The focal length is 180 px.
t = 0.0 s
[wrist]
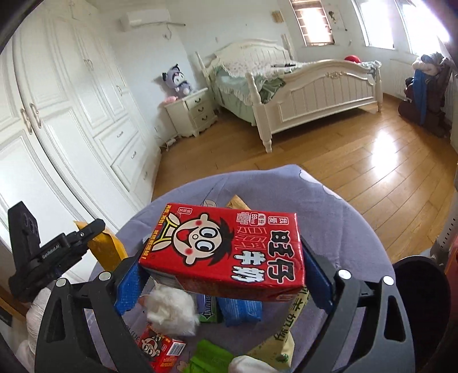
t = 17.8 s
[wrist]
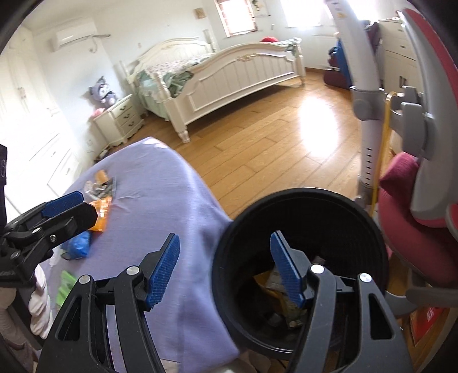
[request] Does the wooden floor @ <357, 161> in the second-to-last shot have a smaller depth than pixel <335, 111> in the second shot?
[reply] Yes
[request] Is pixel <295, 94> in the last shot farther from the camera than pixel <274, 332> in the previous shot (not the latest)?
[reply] Yes
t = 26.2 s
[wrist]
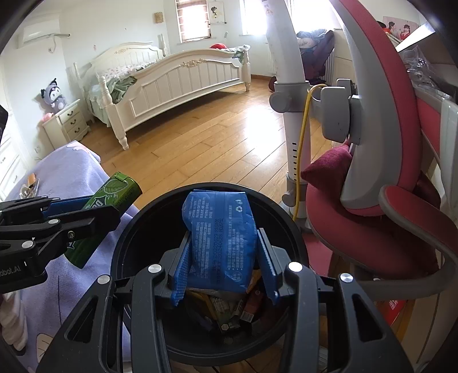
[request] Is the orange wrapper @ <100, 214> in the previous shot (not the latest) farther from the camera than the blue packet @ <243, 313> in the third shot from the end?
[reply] Yes
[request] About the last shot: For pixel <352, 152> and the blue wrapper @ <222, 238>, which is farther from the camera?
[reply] pixel <352, 152>
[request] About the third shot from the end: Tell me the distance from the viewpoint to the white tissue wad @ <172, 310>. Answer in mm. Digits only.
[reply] 169
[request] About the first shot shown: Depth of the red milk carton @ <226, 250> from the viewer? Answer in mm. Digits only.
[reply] 89
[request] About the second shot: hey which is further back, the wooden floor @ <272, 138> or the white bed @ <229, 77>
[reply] white bed
